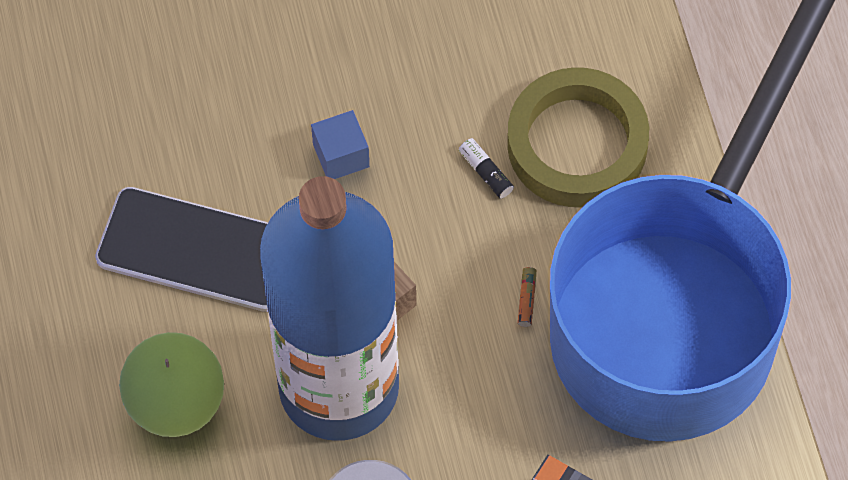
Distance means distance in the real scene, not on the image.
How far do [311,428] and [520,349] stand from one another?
16.6 centimetres

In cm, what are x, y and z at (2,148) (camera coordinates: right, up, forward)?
(-31.8, 6.9, 234.6)

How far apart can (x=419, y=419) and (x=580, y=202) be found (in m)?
0.208

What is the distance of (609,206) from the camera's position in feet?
7.346

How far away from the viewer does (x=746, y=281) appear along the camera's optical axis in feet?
7.509

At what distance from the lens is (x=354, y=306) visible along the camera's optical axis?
2037 mm

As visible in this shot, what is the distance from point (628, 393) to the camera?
216.8 cm

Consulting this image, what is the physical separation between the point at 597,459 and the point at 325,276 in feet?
1.046

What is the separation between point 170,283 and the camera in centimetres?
228.9

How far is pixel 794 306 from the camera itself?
120.51 inches

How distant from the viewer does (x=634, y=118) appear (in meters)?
2.324

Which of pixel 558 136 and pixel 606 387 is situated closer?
pixel 606 387

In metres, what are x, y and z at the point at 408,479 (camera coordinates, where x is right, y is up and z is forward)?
(-0.010, -0.160, 2.073)

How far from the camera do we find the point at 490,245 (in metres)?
2.308

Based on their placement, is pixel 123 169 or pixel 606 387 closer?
pixel 606 387

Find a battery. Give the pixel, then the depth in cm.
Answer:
(486, 168), 231.9 cm

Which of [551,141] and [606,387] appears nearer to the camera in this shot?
[606,387]

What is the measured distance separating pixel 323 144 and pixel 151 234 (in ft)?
0.472

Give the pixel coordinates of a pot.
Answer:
[678, 283]
